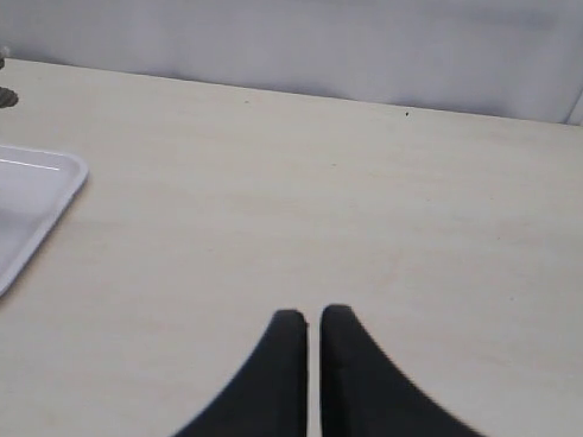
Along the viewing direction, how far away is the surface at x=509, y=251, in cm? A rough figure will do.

49 cm

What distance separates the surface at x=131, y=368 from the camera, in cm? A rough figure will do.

34 cm

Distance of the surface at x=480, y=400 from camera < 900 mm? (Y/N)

Y

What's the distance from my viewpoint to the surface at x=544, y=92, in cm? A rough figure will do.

70 cm

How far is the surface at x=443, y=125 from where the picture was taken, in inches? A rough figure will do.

27 in

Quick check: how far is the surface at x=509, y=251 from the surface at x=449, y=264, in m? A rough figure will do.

0.06 m

